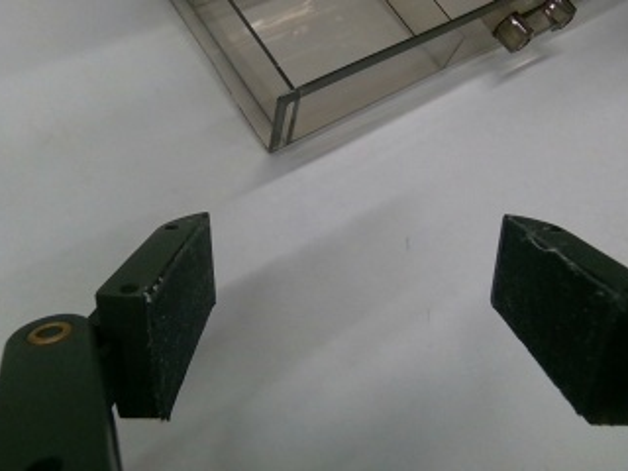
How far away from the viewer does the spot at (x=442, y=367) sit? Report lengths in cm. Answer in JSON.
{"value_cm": 12.8}
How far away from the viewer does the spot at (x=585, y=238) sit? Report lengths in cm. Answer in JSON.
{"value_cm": 15.1}
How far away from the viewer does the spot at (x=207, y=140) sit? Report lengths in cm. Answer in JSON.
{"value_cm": 14.4}
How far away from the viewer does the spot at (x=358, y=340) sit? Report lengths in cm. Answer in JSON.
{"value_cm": 12.7}
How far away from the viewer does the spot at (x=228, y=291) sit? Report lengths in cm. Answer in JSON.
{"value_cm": 12.7}
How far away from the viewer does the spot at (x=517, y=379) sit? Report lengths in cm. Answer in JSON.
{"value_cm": 13.0}
